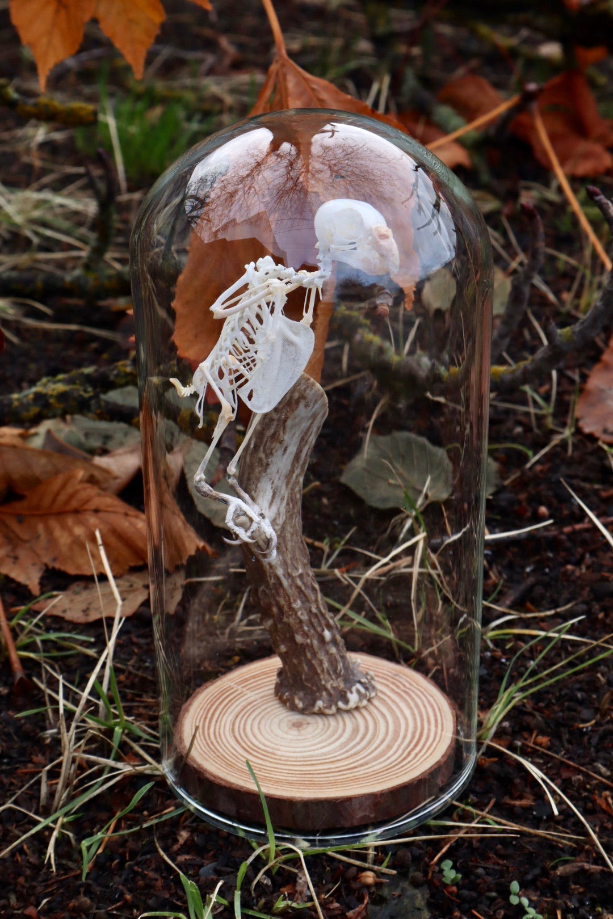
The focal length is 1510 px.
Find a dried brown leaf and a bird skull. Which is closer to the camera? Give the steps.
Dried brown leaf: at (307, 92), depth ≈ 52.4 cm
Bird skull: at (355, 237), depth ≈ 44.8 cm
Compare the depths: 44.8 < 52.4
Answer: bird skull
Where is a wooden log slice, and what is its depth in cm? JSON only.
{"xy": [315, 748], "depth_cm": 47.1}
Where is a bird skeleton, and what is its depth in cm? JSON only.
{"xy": [274, 342], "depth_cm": 43.5}
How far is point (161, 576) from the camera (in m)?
0.509
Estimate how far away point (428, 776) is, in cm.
45.6
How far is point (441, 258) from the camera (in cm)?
47.2
